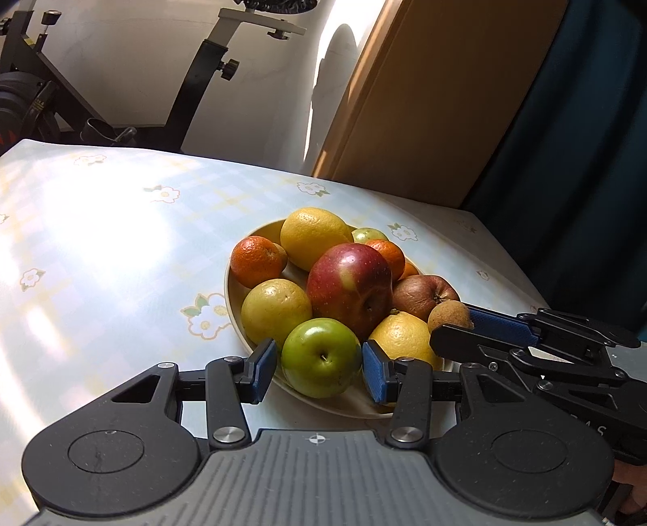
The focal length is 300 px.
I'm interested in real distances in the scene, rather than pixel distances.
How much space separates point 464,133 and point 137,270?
541mm

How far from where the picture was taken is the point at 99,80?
62.6 centimetres

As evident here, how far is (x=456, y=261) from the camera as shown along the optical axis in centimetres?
39.9

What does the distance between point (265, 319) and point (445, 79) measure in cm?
45.3

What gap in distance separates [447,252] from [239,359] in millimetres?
374

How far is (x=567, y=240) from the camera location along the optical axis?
439mm

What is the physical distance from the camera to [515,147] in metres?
0.484

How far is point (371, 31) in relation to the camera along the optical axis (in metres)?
0.352

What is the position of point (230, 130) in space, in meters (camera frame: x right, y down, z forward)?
(-0.303, -0.487, 0.920)

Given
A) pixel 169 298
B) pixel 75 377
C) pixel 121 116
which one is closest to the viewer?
pixel 75 377

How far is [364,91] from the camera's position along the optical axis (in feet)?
1.261

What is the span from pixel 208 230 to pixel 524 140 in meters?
0.605

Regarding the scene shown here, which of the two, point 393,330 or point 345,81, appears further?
point 345,81

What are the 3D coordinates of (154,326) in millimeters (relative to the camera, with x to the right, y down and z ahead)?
(-113, 36, 184)

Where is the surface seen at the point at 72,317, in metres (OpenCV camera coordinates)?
(-0.173, 0.031, 0.158)

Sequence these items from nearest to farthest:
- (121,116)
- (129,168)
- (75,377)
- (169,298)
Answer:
(75,377)
(169,298)
(129,168)
(121,116)

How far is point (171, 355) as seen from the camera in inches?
6.86

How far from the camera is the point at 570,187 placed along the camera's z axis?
0.420 metres

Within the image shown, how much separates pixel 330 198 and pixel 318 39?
0.531 metres

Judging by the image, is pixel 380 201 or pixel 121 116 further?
pixel 121 116

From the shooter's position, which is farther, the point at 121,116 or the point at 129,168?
the point at 121,116

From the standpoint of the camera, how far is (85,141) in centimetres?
40.2

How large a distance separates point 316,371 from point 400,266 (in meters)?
0.127
